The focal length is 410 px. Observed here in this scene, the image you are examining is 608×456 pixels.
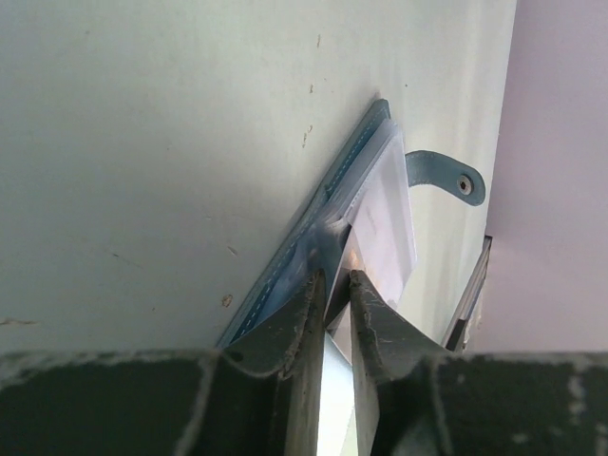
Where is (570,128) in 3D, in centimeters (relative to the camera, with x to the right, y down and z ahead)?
(37.6, -14.0, 54.2)

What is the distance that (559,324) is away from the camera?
0.67m

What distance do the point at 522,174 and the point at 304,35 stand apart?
0.59m

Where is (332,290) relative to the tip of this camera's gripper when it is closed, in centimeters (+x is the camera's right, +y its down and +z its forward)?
(-0.2, 0.2, -1.3)

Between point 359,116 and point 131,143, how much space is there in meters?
0.10

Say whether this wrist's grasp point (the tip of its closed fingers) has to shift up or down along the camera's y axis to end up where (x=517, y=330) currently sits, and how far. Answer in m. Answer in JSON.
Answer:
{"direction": "down", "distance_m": 0.169}

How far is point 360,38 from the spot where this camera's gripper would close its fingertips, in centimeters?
9.1

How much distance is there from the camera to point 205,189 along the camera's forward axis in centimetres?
10.2

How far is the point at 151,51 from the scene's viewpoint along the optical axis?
83 mm

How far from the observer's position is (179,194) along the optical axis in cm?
9.5

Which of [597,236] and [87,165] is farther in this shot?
[597,236]

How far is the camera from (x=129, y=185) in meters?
0.08

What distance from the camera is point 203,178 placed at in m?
0.10

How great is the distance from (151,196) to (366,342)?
0.05 meters

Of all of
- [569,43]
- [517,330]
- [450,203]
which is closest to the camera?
[450,203]

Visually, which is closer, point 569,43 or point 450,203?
point 450,203

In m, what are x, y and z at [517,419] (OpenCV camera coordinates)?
(0.016, 0.014, 0.029)

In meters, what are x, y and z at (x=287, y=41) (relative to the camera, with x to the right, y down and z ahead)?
(-0.004, -0.053, 0.117)

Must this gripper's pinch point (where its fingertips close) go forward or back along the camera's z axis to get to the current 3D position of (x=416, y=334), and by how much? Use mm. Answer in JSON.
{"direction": "back", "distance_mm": 64}

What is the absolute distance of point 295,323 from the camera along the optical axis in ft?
0.31

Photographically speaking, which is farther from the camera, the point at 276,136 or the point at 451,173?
the point at 451,173

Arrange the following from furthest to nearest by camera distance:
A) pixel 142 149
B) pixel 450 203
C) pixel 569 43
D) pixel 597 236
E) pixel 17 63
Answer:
pixel 597 236
pixel 569 43
pixel 450 203
pixel 142 149
pixel 17 63

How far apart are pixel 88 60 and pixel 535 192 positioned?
2.172 ft

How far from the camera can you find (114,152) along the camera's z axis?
80 mm

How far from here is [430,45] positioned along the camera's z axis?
22.4 cm

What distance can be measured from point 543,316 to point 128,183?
76.5cm

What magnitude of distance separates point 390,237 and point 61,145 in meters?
0.14
